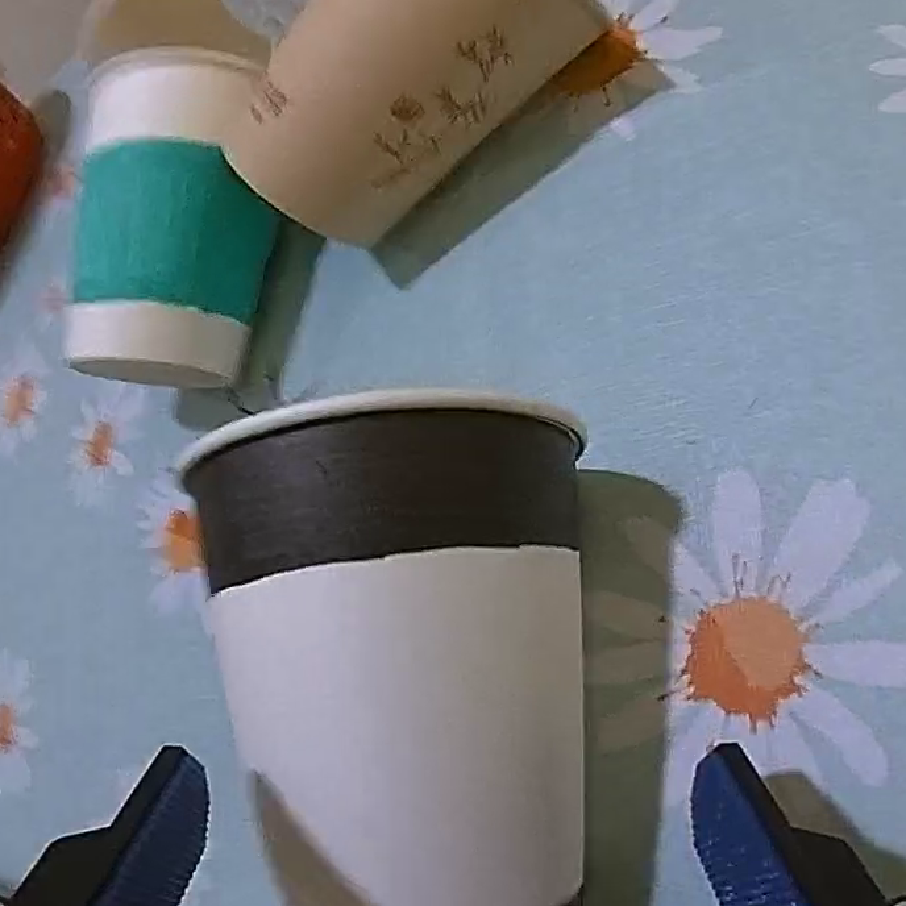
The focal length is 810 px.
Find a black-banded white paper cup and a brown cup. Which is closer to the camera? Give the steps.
Black-banded white paper cup: pixel (390, 545), depth ≈ 11.4 cm
Brown cup: pixel (441, 17), depth ≈ 14.8 cm
Comparison: 11.4 < 14.8
Closer: black-banded white paper cup
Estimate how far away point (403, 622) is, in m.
0.115
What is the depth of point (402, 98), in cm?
16.2
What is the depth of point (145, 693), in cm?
24.7
